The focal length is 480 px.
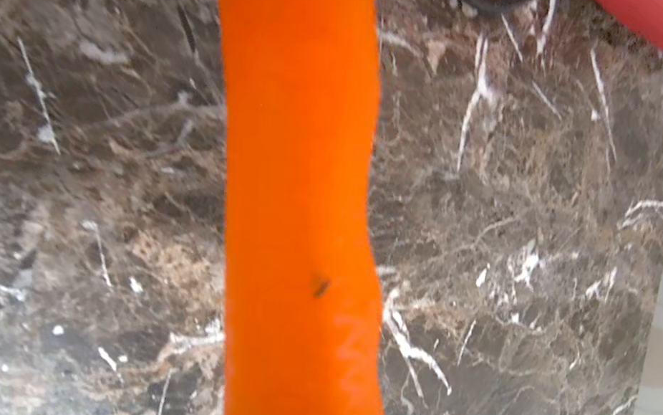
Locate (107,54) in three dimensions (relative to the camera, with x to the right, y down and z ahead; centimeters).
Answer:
(-7.8, -5.0, 16.4)

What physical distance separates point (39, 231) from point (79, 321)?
1.33 inches

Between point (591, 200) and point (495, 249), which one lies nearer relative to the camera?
point (495, 249)

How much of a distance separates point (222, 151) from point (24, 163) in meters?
0.070

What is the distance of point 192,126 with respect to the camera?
185mm

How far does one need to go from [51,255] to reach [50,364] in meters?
0.037

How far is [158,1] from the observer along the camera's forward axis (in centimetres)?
17.2

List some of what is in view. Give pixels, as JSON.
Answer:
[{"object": "small sickle", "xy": [298, 130]}]

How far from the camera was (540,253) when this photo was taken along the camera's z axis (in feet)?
1.094

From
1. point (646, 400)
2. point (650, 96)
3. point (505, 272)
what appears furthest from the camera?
point (646, 400)

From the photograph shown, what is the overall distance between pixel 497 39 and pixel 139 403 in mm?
253

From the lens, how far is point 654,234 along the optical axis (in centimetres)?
43.1

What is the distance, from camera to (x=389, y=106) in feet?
0.794

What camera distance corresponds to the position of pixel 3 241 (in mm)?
152

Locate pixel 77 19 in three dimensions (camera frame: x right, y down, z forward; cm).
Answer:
(-8.5, -5.8, 15.8)

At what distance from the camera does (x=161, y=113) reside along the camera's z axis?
0.581ft

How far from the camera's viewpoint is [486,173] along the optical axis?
291mm

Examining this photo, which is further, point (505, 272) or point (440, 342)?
point (505, 272)
